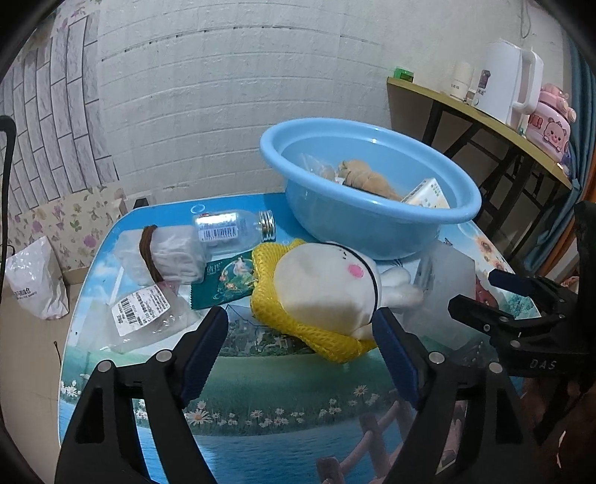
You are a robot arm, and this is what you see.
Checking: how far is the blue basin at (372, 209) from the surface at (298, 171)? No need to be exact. Roughly 6 cm in a straight line.
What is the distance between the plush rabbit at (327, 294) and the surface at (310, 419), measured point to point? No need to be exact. My estimate is 9 cm.
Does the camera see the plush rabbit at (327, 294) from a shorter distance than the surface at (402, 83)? yes
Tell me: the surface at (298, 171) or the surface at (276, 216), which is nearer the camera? It looks like the surface at (298, 171) is nearer.
